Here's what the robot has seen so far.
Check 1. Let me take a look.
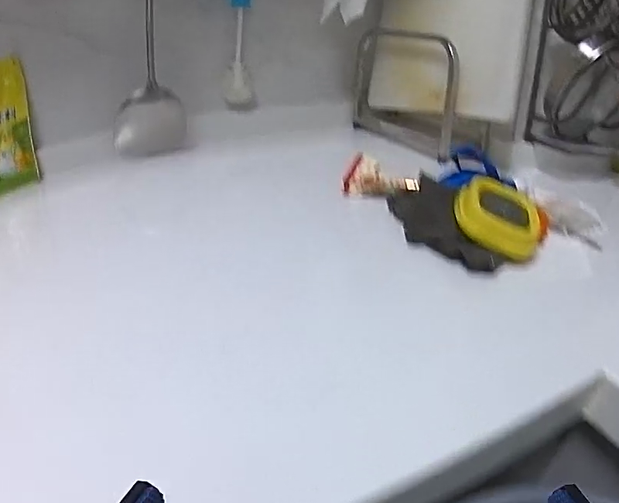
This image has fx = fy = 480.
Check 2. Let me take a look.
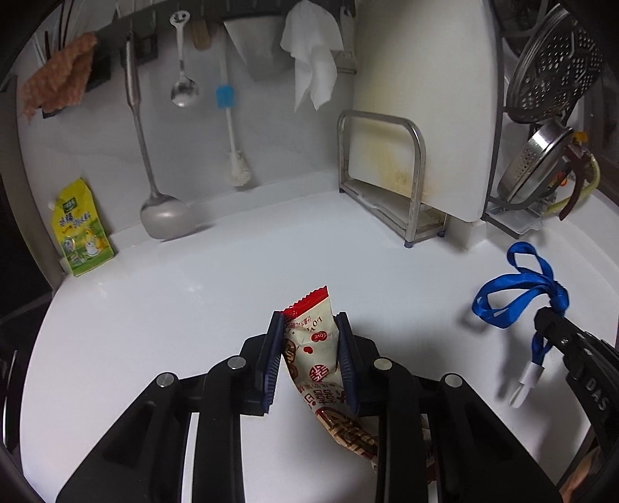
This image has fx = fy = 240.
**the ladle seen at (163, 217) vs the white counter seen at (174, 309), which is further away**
the ladle

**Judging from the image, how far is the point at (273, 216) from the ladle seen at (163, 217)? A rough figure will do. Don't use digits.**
nineteen centimetres

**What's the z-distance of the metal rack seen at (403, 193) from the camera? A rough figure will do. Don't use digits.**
twenty-nine centimetres

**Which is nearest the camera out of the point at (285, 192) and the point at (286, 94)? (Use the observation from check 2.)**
the point at (286, 94)

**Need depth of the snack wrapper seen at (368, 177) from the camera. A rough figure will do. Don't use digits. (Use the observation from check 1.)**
forty-five centimetres

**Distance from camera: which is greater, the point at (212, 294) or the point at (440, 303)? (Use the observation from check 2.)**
the point at (212, 294)

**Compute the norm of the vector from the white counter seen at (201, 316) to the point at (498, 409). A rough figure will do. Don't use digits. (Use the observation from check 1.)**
seventeen centimetres

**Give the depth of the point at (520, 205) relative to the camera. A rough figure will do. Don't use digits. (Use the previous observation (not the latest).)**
thirty-six centimetres

